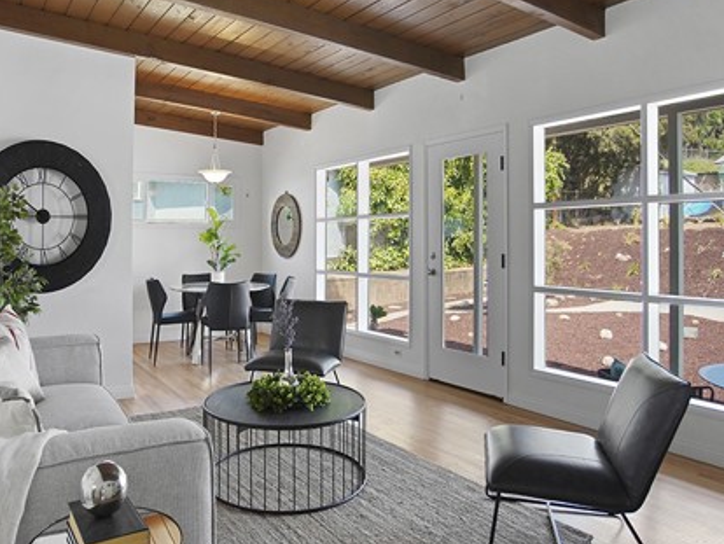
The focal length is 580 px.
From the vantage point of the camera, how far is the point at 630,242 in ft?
13.1

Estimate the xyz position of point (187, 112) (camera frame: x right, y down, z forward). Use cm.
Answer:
(-211, -192, 678)

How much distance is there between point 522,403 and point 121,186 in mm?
3493

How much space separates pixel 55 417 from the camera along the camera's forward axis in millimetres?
2400

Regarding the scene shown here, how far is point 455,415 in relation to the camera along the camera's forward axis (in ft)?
14.1

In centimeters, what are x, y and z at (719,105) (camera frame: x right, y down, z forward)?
(201, -95, 357)

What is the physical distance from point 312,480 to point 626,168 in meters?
2.80

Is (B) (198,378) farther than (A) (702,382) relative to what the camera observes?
Yes

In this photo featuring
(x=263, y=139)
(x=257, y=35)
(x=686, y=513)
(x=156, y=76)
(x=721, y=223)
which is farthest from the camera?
(x=263, y=139)

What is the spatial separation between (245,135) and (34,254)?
3879 mm

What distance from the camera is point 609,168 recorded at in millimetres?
4084

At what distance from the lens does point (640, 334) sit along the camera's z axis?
3.90 meters

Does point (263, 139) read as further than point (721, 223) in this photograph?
Yes

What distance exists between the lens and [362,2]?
389cm

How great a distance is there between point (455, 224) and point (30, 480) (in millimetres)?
4107

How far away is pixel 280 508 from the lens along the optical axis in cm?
270

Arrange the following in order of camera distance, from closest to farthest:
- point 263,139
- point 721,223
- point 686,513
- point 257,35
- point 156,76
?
point 686,513 < point 721,223 < point 257,35 < point 156,76 < point 263,139

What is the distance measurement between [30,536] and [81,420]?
102cm

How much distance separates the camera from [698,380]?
3.72 metres

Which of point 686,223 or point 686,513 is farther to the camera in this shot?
point 686,223

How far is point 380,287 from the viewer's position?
611cm

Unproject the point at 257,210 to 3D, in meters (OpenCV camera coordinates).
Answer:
(-1.43, -0.84, 7.80)

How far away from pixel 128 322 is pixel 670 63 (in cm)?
412
